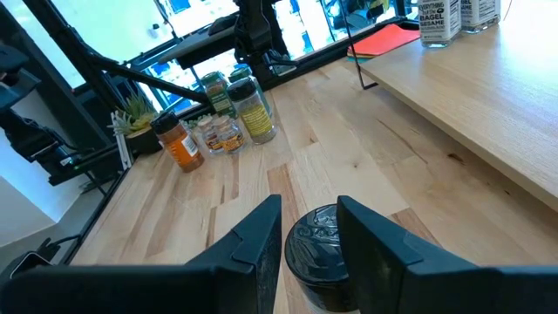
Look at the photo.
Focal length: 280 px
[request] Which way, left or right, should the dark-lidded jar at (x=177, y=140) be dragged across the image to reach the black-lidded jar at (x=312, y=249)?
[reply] Right
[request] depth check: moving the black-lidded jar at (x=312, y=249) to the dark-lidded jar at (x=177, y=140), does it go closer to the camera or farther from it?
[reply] Farther
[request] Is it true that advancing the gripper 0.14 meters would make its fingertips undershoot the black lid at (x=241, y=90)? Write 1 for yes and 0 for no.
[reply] 1
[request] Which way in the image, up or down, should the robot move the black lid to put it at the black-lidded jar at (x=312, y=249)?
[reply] Down
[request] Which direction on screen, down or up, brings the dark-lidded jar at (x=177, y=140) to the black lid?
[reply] Up
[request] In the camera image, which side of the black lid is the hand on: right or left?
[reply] Right
